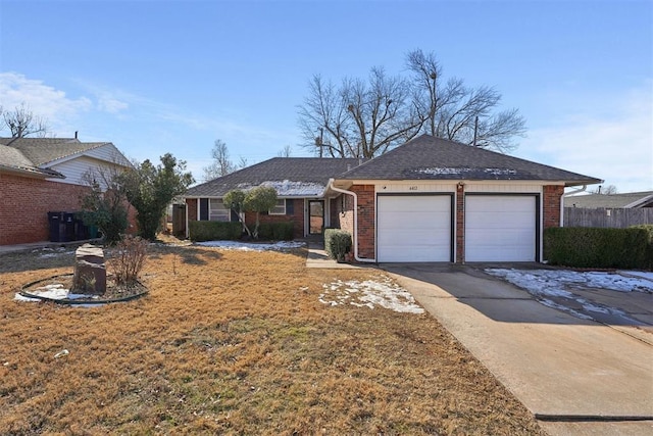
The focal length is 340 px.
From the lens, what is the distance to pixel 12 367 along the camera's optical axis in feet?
11.0

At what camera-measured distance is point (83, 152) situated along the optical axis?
15.7 m

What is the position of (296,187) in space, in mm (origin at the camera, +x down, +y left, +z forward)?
(-1572, 1546, 17703)

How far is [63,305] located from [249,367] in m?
3.71

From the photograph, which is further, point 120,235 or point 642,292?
point 120,235

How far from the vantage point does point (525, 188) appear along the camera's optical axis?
32.1ft

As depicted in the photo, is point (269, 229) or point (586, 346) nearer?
point (586, 346)

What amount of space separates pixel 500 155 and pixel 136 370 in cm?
1137

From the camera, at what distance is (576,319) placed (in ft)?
16.7

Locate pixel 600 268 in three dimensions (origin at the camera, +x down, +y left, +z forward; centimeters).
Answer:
(131, -719, 905)

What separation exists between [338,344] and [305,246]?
9996 millimetres

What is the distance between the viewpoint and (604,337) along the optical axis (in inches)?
173

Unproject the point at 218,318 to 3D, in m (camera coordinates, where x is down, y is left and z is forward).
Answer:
(1.36, 1.46, 4.68)

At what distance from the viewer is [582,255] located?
916 cm

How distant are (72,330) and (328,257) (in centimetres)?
707

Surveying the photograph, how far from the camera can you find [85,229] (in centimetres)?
1519

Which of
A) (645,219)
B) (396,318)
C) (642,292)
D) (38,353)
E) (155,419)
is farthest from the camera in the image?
(645,219)

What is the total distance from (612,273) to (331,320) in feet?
25.7

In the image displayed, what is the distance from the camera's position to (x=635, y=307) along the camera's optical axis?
5.75 metres

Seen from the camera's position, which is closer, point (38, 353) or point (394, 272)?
point (38, 353)

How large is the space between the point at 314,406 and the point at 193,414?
94cm

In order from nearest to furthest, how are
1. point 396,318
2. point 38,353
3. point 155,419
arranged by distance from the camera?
1. point 155,419
2. point 38,353
3. point 396,318

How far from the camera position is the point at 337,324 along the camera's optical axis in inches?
177
